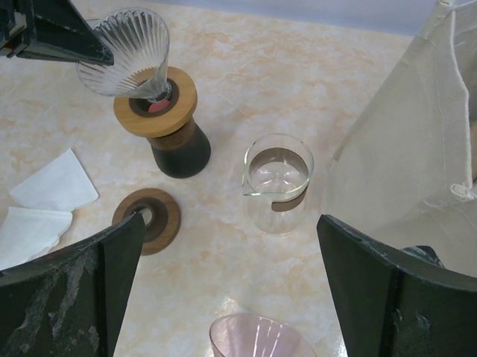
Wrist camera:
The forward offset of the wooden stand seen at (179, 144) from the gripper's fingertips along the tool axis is 20.0 cm.
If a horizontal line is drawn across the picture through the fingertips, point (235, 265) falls below it.
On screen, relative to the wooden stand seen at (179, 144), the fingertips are lower.
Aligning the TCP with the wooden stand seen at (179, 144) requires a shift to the left.
